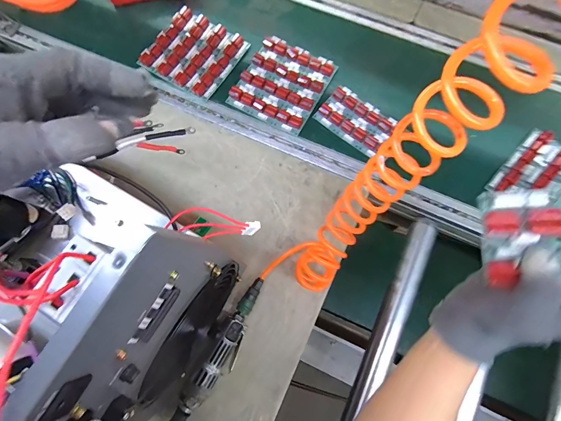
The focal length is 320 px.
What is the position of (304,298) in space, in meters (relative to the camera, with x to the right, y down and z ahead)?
(0.042, 0.152, 0.558)

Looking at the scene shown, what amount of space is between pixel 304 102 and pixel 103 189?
412mm

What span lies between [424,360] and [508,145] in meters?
0.52

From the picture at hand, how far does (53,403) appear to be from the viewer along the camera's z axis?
191 millimetres

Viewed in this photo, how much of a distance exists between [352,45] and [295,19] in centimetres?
14.1

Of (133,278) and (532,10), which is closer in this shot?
(133,278)

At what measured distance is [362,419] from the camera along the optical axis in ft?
1.07

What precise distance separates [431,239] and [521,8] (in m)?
0.41

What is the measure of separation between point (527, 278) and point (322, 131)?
456mm

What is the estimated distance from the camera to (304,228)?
59.2 cm

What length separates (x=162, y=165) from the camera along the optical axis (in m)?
0.63

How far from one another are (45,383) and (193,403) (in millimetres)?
373

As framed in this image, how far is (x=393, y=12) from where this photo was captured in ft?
2.30

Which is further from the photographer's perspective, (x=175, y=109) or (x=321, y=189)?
(x=175, y=109)

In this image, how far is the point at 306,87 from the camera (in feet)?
2.15

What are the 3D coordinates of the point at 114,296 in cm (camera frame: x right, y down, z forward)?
(-10.0, 5.2, 19.6)

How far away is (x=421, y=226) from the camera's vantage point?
610mm

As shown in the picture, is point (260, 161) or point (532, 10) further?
point (260, 161)

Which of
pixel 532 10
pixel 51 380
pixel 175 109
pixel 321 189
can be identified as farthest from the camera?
pixel 175 109

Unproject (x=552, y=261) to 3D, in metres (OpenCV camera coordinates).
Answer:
(0.203, 0.038, 0.241)

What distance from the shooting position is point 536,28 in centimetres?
27.2

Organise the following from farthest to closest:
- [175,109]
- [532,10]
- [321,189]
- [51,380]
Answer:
[175,109]
[321,189]
[532,10]
[51,380]

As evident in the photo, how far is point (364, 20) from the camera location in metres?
0.71
